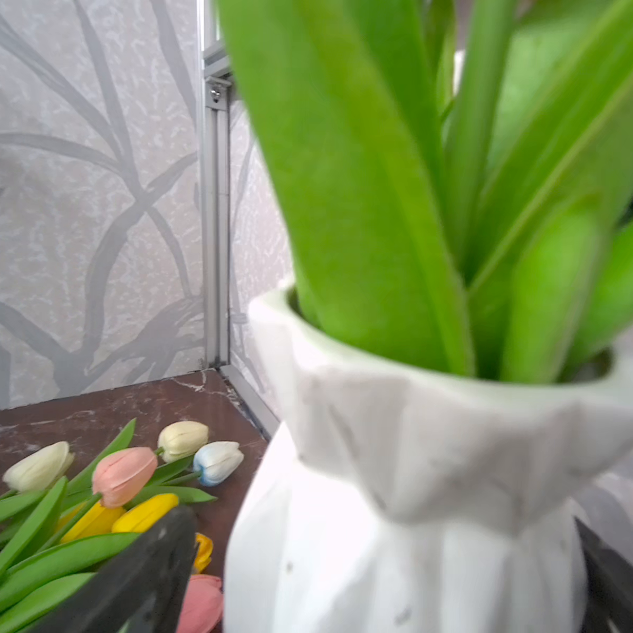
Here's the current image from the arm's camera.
The horizontal offset in the image from the tool tip to the tulip at column 125, row 469 is 173 millimeters left.
Measured along the approach axis, the fingertips are short of the tulip at column 125, row 469 by 128 millimeters.
